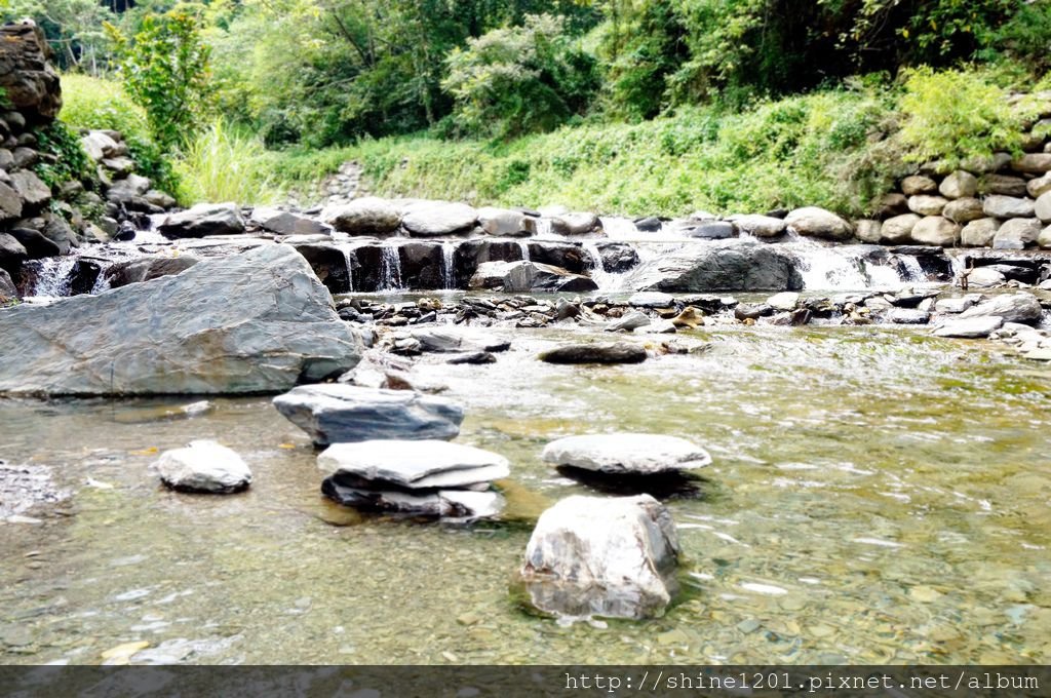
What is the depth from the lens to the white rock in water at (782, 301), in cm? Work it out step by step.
Opposite edges: (766, 301), (797, 301)
True size across the line of sight ≈ 32.5 cm
Size in pixels = 797 - 766 = 31 px
Focal length ≈ 760 px
Distance = focal length * true size / size in pixels = 760 * 32.5 / 31 = 796.8 cm
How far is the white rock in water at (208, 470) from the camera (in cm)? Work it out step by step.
Opposite edges: (153, 466), (249, 467)
True size across the line of sight ≈ 31.6 cm
Size in pixels = sqrt((249 - 153)^2 + (467 - 466)^2) = 96 px
Distance = focal length * true size / size in pixels = 760 * 31.6 / 96 = 250.2 cm
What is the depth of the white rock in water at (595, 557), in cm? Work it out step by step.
Opposite edges: (522, 558), (680, 558)
True size across the line of sight ≈ 36.5 cm
Size in pixels = 680 - 522 = 158 px
Distance = focal length * true size / size in pixels = 760 * 36.5 / 158 = 175.6 cm
